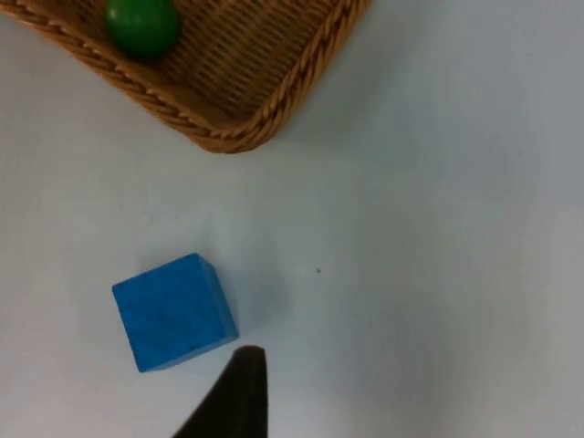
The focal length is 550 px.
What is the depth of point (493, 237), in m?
0.347
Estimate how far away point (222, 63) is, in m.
0.367
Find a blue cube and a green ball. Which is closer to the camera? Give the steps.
Blue cube: at (174, 312), depth ≈ 30.1 cm
Green ball: at (140, 25), depth ≈ 33.8 cm
Depths: 30.1 < 33.8
Closer: blue cube
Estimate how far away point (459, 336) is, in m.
0.337
